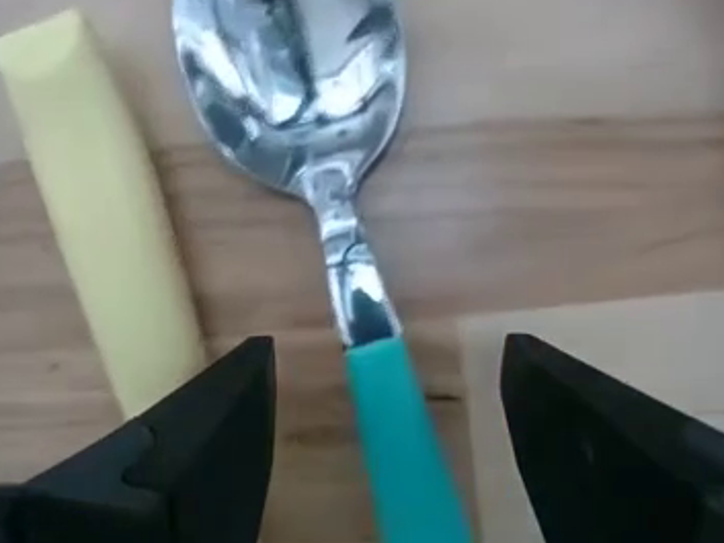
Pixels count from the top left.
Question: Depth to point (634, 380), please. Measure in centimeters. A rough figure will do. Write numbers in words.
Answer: Twelve centimetres.

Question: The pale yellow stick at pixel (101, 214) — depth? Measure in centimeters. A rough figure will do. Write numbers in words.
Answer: Eleven centimetres.

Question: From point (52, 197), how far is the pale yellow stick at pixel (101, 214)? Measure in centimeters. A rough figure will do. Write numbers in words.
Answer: One centimetre.

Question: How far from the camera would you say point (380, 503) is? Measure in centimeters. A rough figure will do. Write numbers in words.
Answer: Eleven centimetres.

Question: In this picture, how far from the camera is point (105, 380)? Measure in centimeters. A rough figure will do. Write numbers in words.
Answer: Twelve centimetres.

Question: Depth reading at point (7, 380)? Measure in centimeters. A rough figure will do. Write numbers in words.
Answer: Twelve centimetres.

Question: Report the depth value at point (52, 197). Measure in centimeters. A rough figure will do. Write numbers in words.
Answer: Twelve centimetres.

